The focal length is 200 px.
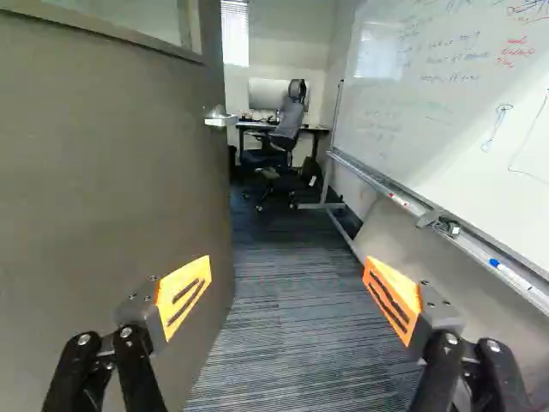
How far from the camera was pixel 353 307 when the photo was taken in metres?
1.24

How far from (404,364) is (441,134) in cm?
106.8

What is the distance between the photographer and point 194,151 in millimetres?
622

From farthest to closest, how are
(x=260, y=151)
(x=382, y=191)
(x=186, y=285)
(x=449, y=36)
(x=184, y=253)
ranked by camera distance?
(x=260, y=151) > (x=382, y=191) > (x=449, y=36) > (x=184, y=253) > (x=186, y=285)

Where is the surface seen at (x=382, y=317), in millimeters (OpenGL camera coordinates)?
(585, -602, -1188)

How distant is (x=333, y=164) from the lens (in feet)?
8.69

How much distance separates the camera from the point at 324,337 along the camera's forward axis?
1070mm

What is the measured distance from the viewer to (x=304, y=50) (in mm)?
2699

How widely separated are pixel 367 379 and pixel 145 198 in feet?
3.75

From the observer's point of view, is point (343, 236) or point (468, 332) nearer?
point (468, 332)

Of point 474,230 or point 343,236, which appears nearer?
point 474,230

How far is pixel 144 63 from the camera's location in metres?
0.41

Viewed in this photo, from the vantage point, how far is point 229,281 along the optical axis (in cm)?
111.7

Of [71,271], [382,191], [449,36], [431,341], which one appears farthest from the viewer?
[382,191]

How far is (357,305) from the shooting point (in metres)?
1.25

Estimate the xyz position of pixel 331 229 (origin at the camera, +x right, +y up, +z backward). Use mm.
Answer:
(473, -146, -1964)

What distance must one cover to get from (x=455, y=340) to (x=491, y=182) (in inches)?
32.99

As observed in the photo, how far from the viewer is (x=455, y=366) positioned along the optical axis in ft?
0.29

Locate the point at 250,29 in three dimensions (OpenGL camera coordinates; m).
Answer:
(-0.392, 2.310, -2.518)

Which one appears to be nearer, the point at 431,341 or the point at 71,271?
the point at 431,341

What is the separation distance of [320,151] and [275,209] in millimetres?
1428

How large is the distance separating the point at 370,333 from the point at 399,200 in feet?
2.40

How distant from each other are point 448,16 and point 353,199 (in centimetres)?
151.5
